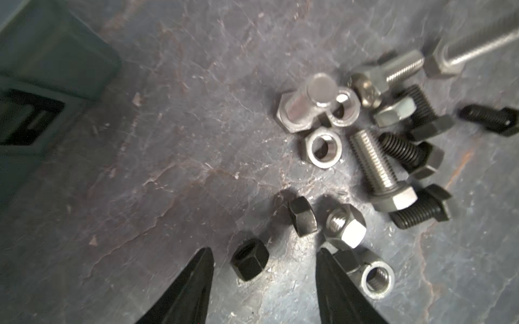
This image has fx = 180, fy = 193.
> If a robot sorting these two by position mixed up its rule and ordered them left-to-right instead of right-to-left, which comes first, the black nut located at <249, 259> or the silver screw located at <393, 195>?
the black nut
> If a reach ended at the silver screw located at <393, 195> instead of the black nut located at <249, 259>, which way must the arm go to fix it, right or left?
left
